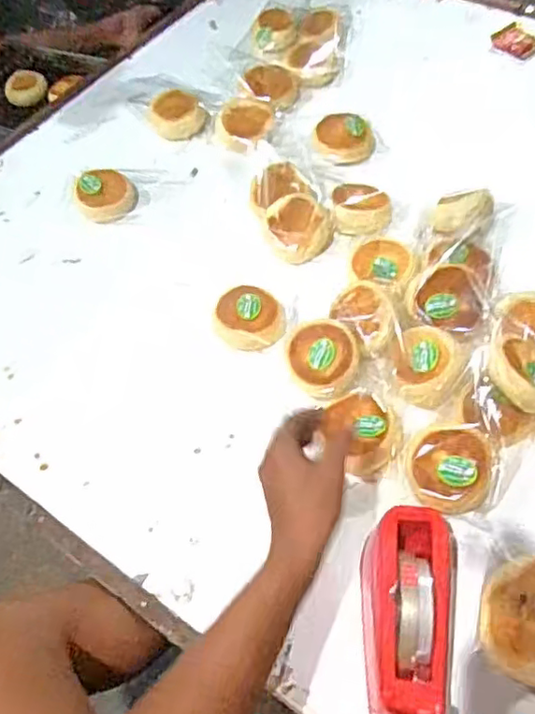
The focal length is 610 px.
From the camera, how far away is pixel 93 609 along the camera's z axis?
0.586 metres

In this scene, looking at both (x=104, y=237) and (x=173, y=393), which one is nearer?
(x=173, y=393)

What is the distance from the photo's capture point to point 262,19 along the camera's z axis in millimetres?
1113

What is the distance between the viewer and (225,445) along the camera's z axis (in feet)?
2.306

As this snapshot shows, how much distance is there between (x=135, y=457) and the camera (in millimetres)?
710

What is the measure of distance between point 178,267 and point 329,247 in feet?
0.725

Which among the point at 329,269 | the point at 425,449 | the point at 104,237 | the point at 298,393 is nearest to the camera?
the point at 425,449

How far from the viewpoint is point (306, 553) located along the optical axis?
459 millimetres

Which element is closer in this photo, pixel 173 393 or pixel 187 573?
pixel 187 573

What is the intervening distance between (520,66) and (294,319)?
0.698m

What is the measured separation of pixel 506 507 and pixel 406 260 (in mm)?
330

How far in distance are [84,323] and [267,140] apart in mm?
419

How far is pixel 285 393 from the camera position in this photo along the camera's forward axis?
72.4 cm

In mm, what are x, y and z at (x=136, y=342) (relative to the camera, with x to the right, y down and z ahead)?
(-177, -19, 814)

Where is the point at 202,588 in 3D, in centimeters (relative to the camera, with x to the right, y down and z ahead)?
(-6.7, 23.7, 62.0)

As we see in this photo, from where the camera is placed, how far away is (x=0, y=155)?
1013 mm

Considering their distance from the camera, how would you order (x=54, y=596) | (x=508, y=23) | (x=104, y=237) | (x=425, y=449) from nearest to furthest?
(x=54, y=596) < (x=425, y=449) < (x=104, y=237) < (x=508, y=23)

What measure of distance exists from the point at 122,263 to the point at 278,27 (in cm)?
55.9

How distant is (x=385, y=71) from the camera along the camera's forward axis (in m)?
1.112

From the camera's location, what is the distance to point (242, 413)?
28.54 inches

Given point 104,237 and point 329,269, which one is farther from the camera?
point 104,237

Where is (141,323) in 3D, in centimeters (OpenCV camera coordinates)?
(-17.3, -4.6, 83.2)

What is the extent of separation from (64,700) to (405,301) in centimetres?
54.7
